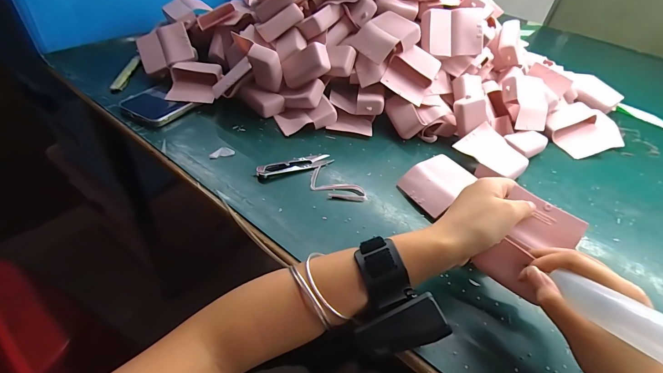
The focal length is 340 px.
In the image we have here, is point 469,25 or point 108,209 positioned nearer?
point 469,25

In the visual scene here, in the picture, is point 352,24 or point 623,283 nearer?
point 623,283

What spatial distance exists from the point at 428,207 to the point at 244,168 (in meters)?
0.230

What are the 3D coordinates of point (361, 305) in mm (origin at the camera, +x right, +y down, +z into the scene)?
(24, 98, 281)

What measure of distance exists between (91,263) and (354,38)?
3.649ft

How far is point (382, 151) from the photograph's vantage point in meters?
0.490

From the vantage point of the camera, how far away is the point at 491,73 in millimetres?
614

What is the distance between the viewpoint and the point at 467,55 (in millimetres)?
531

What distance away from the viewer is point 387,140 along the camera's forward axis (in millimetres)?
509

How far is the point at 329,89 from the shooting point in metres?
0.526

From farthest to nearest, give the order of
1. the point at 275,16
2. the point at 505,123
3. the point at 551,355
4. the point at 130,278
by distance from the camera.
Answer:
the point at 130,278
the point at 505,123
the point at 275,16
the point at 551,355

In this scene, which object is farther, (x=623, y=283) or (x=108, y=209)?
(x=108, y=209)

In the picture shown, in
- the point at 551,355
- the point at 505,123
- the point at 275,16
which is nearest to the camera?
the point at 551,355

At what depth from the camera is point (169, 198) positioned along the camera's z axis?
1.032 m

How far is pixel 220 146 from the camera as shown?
45.3cm

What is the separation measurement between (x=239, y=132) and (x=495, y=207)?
1.127ft

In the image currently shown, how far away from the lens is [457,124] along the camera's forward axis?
1.656 feet

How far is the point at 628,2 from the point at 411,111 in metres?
1.671

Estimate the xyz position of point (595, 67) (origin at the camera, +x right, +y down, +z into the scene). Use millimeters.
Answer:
(1202, -545, 1564)

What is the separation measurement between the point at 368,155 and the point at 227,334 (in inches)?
11.93

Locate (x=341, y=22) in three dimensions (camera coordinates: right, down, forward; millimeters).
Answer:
(16, -253, 523)

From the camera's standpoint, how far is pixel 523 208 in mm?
299

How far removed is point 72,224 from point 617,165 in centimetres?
127.1
